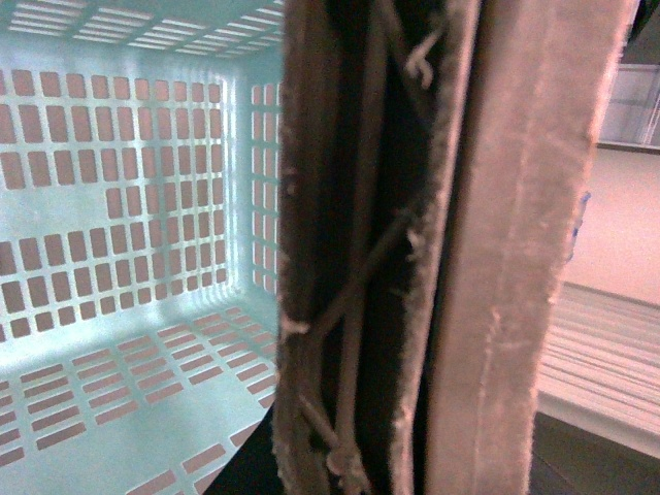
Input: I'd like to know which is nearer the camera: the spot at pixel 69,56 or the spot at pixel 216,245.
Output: The nearer one is the spot at pixel 69,56.
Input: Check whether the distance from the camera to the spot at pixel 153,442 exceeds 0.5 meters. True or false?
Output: False
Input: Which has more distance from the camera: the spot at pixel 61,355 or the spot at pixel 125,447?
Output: The spot at pixel 61,355, it's more distant.
